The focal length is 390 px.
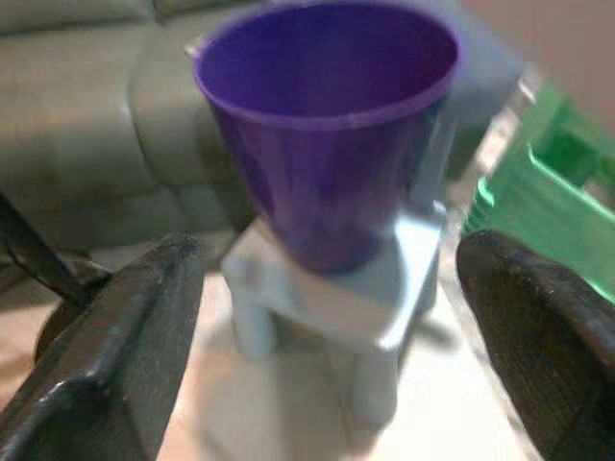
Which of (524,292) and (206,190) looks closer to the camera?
(524,292)

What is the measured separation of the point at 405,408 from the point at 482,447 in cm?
14.4

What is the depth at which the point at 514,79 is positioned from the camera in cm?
46.4

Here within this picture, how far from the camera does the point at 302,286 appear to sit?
0.583 metres

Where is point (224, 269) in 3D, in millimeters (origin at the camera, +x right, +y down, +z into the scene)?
(-129, 71, 625)

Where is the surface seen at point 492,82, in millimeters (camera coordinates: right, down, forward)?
(233, -178, 479)

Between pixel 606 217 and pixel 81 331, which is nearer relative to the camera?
pixel 81 331

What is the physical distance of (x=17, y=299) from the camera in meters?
0.942

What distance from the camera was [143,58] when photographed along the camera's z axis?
813 millimetres

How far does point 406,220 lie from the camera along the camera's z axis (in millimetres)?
643

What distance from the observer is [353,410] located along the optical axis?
0.746 metres

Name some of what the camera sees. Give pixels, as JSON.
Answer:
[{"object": "bin", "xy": [322, 144]}]

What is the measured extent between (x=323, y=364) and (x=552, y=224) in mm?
520

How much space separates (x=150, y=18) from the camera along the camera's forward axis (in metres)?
1.010

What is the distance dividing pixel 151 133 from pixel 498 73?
570 mm

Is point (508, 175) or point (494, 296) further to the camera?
point (508, 175)

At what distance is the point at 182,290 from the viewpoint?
0.272 feet

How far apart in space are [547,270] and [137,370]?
0.245 feet
